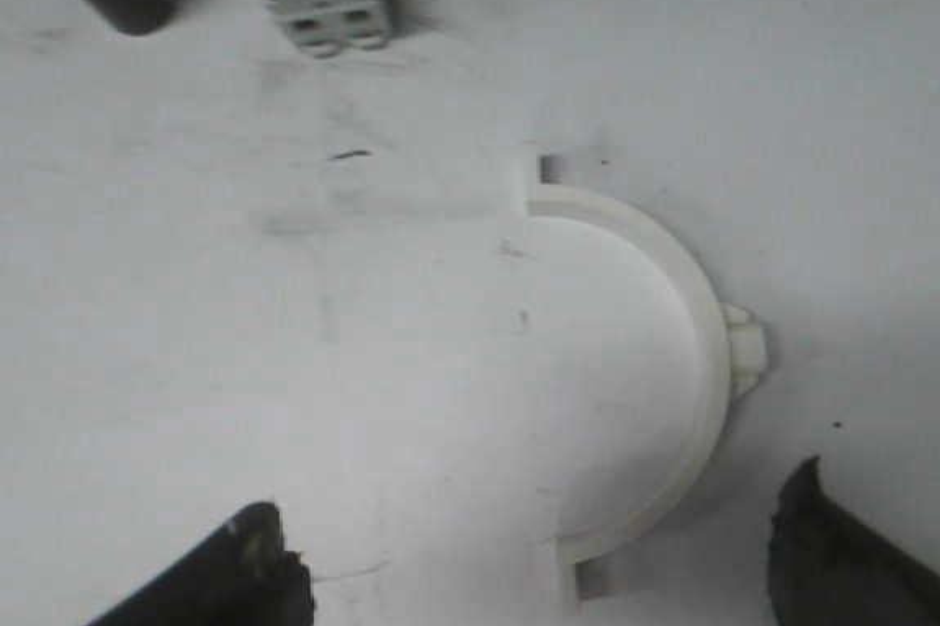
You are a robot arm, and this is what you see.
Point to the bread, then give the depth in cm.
I can't find the bread in this picture.
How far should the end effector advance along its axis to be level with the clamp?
The clamp: 15.8 centimetres.
